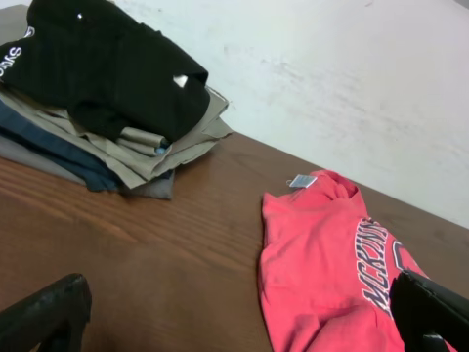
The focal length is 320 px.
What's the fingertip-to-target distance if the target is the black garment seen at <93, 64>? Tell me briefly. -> About 31.7 cm.
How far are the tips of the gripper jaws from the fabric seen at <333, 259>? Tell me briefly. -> My estimate: 32.4 cm.
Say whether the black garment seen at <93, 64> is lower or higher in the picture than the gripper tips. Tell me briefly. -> In the picture, the black garment seen at <93, 64> appears higher than the gripper tips.
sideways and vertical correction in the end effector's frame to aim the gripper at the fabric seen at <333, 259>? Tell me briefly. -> Move 11.4 cm to the right and 19.1 cm down.
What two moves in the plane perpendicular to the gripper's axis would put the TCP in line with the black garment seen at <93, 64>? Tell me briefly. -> Move 15.4 cm to the left and 3.3 cm up.
